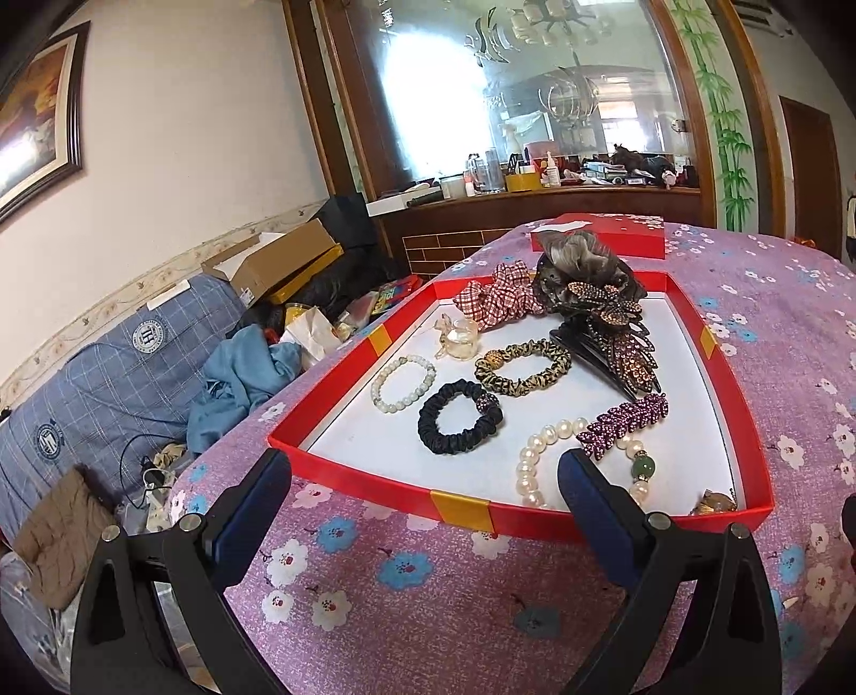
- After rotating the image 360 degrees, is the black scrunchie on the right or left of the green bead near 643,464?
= left
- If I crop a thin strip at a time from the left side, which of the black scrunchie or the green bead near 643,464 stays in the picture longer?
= the green bead
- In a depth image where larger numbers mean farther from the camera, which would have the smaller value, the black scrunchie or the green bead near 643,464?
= the green bead
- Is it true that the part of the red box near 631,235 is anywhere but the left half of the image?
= yes
